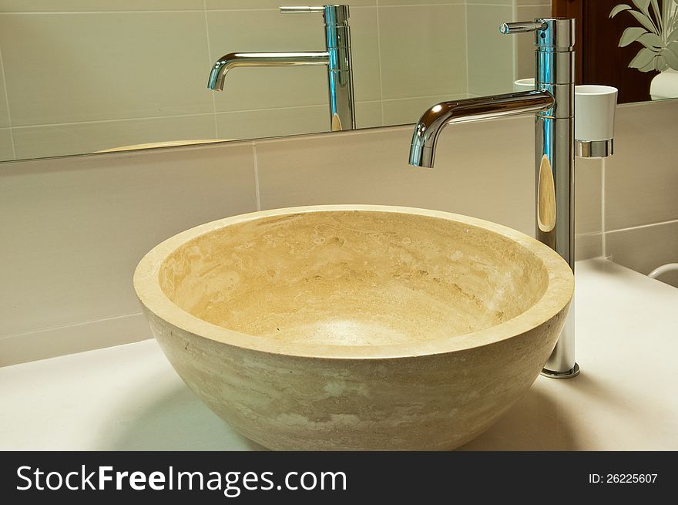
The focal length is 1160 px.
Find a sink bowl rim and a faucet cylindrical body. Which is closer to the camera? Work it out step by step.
Sink bowl rim: at (303, 349), depth: about 96.8 cm
Faucet cylindrical body: at (548, 148), depth: about 119.2 cm
Compare the depths: 96.8 < 119.2
Closer to the camera: sink bowl rim
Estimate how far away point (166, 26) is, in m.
1.33
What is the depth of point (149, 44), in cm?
133.2
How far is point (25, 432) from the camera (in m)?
1.18
